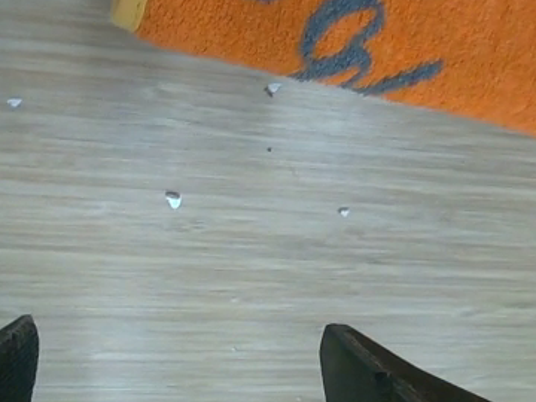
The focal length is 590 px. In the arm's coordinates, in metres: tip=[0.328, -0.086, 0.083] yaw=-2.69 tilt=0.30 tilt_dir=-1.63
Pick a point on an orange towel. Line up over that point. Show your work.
Orange towel: at (518, 12)
Going straight down, the gripper lands at: (156, 194)
Offset right in the picture ≈ 0.111 m
Offset up in the picture ≈ 0.062 m
Picture right, in the arm's axes = (cos(yaw), sin(yaw)) = (cos(-2.69), sin(-2.69)) = (-0.900, -0.436)
Picture up, in the arm's axes = (-sin(yaw), cos(yaw)) = (0.436, -0.900)
Move = offset right × picture right + offset up × picture up = 0.111 × (-0.900, -0.436) + 0.062 × (0.436, -0.900) = (-0.073, -0.104) m
New position = tip + move = (0.328, -0.086) + (-0.073, -0.104) = (0.255, -0.190) m
Distance to move = √((-0.073)² + (-0.104)²) = 0.127 m
Lined up before the move (within 0.02 m)? 0.127 ≥ 0.02, so no
